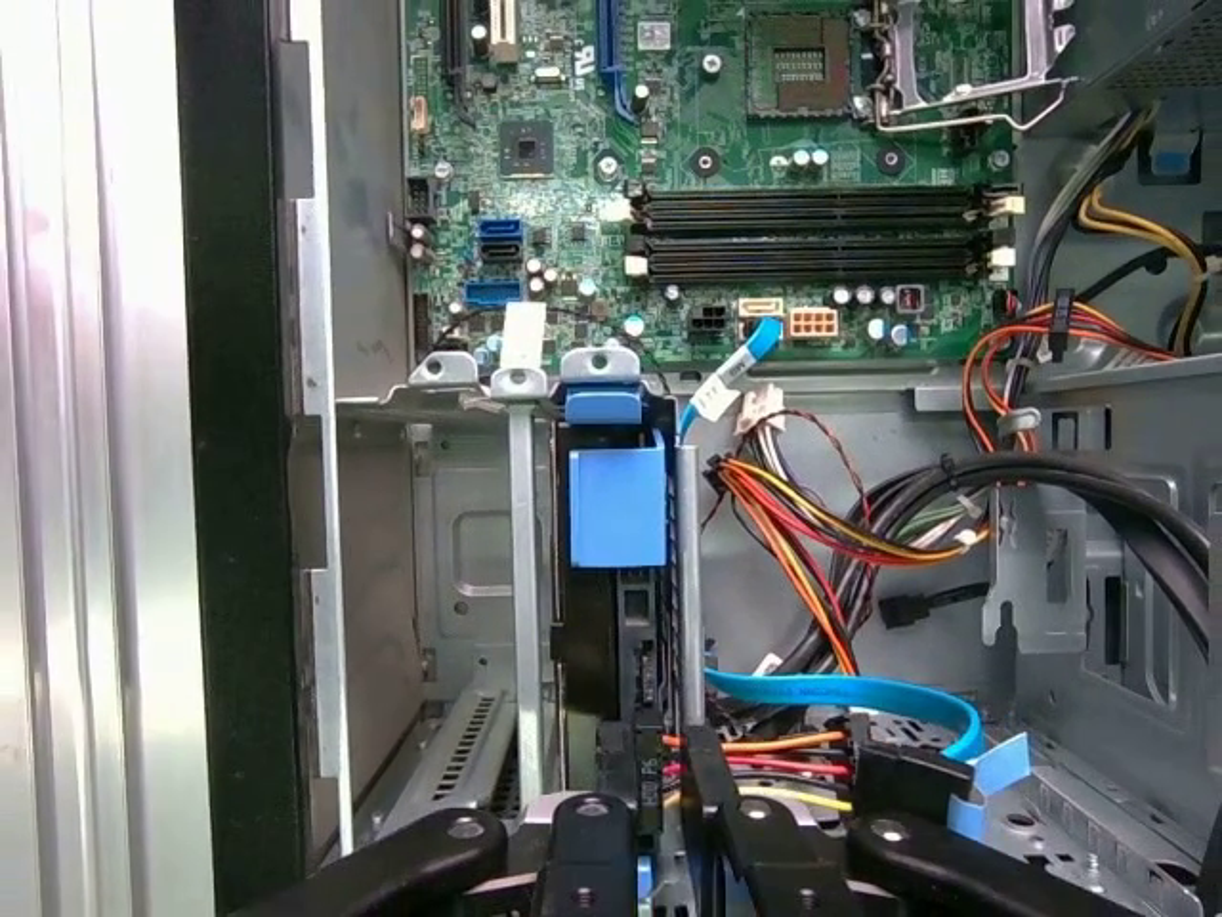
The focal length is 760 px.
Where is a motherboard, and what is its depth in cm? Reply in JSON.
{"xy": [676, 172], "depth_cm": 30.5}
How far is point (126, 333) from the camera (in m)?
0.322
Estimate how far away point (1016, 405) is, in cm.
29.4
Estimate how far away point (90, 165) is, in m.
0.319
